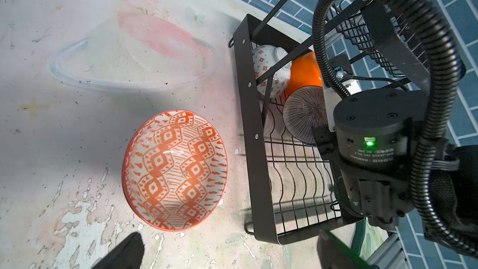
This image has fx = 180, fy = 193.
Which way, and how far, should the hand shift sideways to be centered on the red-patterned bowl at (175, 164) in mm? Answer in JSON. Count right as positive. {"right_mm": -66}
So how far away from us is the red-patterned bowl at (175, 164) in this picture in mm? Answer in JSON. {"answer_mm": 234}
